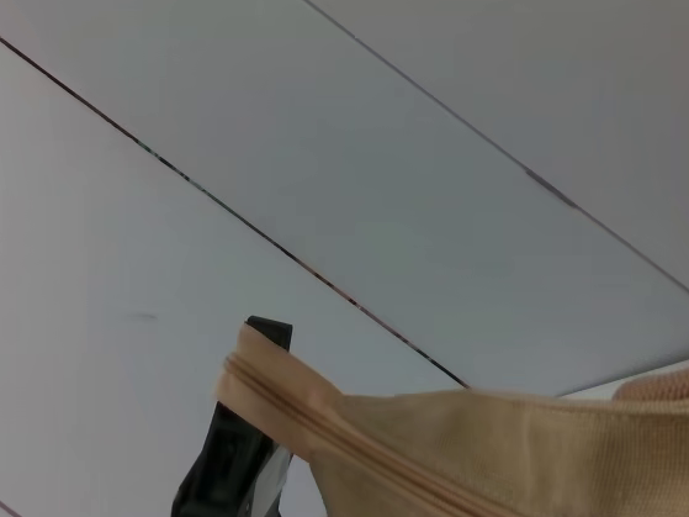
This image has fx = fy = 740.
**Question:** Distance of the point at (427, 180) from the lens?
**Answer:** 25.6 in

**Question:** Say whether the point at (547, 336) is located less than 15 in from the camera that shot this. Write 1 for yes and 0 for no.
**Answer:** 0

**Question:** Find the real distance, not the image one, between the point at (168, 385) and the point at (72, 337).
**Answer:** 4.6 in

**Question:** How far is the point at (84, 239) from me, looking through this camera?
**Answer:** 34.0 in

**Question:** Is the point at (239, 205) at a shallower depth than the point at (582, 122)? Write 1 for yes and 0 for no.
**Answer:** 0

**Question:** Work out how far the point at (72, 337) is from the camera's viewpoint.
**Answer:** 32.6 in

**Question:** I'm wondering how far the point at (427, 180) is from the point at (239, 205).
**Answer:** 12.2 in

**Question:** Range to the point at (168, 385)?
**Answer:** 33.0 in

